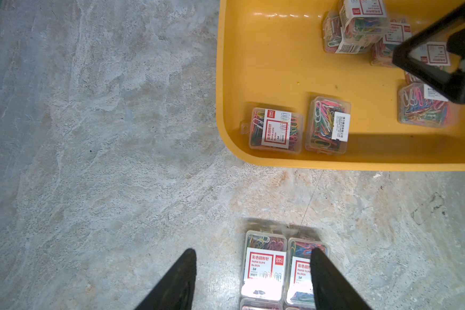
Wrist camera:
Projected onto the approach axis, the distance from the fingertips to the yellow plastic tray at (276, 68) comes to 0.238 meters.
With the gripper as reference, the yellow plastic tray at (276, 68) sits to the right.
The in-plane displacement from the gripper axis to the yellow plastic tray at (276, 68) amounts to 0.036 meters to the right and 0.073 meters up.
